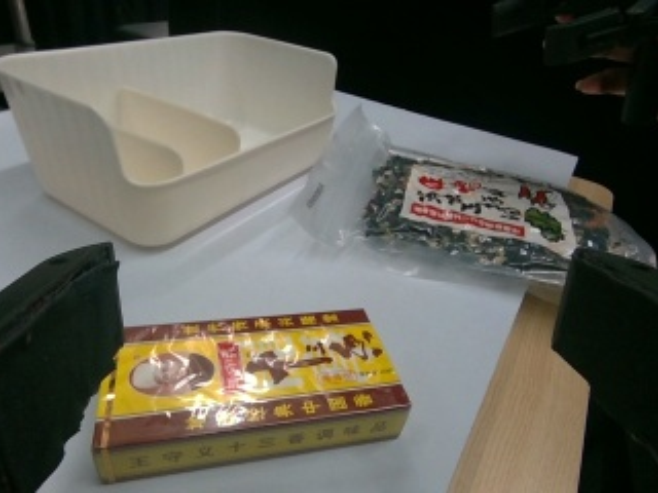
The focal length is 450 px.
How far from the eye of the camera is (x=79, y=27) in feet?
6.706

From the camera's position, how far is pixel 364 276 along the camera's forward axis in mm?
286

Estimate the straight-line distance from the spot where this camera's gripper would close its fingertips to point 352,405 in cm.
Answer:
8.3

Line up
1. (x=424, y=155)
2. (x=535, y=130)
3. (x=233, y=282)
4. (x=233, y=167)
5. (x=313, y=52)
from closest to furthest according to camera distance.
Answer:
(x=233, y=282), (x=233, y=167), (x=313, y=52), (x=424, y=155), (x=535, y=130)

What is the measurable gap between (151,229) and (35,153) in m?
0.101

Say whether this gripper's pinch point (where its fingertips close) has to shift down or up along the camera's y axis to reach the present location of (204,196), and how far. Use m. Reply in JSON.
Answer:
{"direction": "up", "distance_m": 0.040}

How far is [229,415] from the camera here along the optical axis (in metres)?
0.163

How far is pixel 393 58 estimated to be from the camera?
72.7 cm

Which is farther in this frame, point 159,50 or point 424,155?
point 424,155

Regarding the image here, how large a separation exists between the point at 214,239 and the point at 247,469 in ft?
0.524

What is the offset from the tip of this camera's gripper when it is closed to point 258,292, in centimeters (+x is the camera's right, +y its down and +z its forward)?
(-4.3, 1.9, 14.4)

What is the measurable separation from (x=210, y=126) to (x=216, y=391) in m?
0.198

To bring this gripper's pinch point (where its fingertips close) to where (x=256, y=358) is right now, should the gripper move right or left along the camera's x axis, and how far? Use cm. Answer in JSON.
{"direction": "left", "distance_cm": 3.2}

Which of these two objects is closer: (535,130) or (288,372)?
(288,372)

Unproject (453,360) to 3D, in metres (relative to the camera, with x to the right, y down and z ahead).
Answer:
(0.064, 0.060, 0.238)

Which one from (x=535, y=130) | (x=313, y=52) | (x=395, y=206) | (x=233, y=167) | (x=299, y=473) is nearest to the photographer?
(x=299, y=473)

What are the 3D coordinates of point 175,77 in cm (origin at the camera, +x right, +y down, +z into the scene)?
(-13.7, -15.1, 38.8)

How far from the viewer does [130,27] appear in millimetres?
1747

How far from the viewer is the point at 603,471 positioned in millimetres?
217

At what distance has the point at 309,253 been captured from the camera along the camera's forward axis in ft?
0.975

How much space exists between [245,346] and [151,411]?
47mm

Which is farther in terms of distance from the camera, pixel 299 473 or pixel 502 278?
pixel 502 278

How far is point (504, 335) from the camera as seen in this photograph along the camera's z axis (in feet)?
0.849

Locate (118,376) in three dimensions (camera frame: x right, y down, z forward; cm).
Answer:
(-8.3, 5.1, 16.9)

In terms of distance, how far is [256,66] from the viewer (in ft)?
1.394

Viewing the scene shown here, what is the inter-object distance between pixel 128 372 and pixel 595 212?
34.8 centimetres

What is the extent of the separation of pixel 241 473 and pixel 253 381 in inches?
1.37
